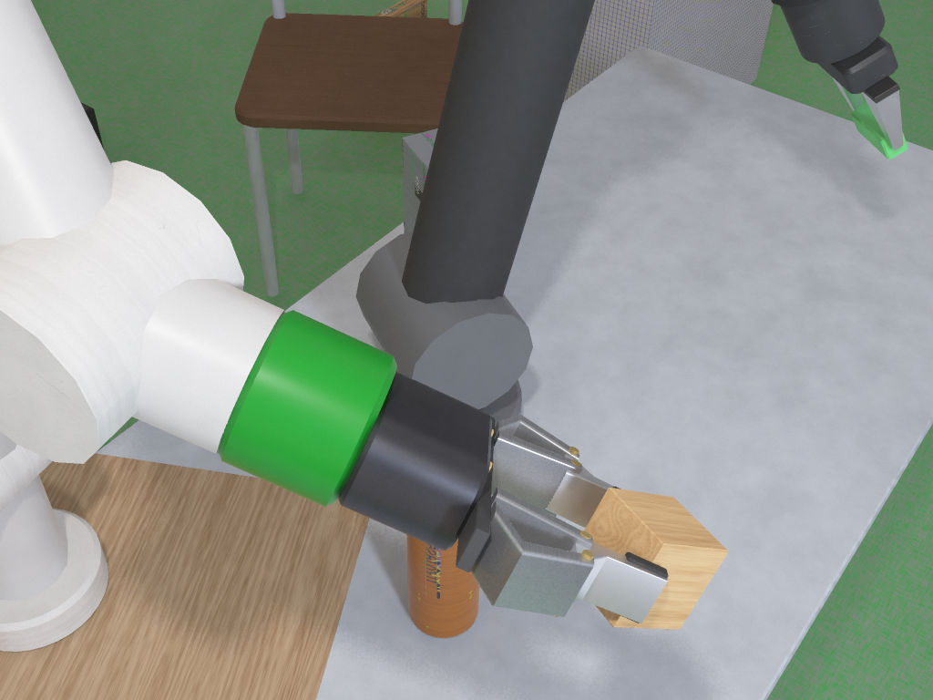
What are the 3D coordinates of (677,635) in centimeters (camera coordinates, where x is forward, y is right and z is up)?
(82.0, 15.9, -21.5)

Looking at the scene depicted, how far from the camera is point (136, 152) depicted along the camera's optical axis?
9.091 feet

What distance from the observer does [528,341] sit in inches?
34.03

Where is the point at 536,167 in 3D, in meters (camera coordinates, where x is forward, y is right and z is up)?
(0.777, 0.050, 0.131)

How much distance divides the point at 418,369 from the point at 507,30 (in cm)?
26.3

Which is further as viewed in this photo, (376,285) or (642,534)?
(376,285)

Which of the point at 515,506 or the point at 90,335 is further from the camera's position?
the point at 515,506

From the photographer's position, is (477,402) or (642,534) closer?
(642,534)

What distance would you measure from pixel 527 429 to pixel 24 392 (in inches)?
8.60

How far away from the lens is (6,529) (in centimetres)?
73.8

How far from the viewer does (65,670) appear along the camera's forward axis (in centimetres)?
78.8

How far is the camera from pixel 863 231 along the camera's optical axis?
118.5 centimetres

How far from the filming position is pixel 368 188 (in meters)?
2.681

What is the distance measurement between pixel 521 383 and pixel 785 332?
273mm

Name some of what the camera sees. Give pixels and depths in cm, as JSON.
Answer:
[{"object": "block", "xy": [661, 545], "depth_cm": 42.9}]

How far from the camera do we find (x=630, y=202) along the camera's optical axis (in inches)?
47.82

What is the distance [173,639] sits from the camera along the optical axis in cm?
80.8

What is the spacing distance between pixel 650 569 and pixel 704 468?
53.0 cm
